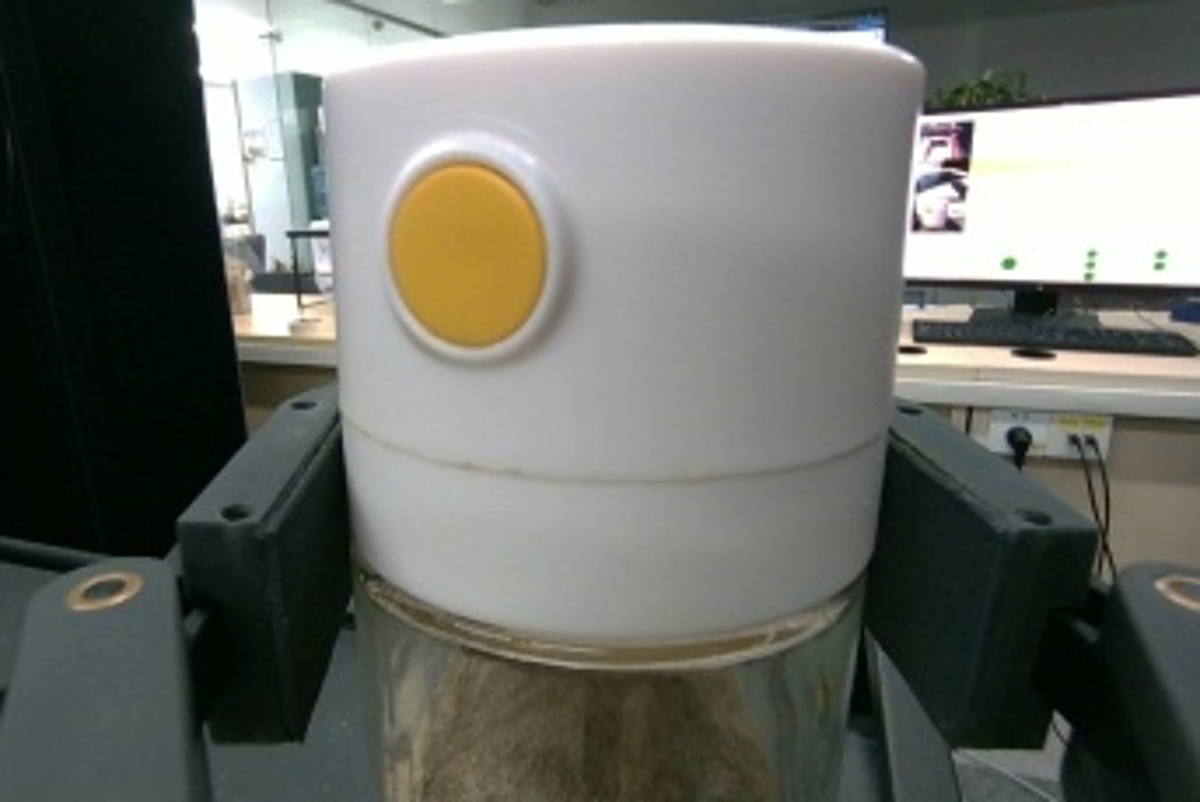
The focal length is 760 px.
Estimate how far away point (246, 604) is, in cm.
7.1
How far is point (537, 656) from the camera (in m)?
0.07
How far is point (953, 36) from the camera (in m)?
4.55
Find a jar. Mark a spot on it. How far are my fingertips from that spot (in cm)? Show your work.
Where the fingertips would meet: pixel (583, 441), depth ~ 11.2 cm
Jar: pixel (620, 418), depth ~ 6.2 cm
Ahead = object depth - fingertip depth = 6.2 - 11.2 = -5.0 cm
Right of the fingertips ~ -0.1 cm
Down from the fingertips ~ -0.6 cm
Total distance = sqrt(ahead**2 + right**2 + down**2) = sqrt((-5.0)**2 + (-0.1)**2 + (-0.6)**2) = 5.0 cm
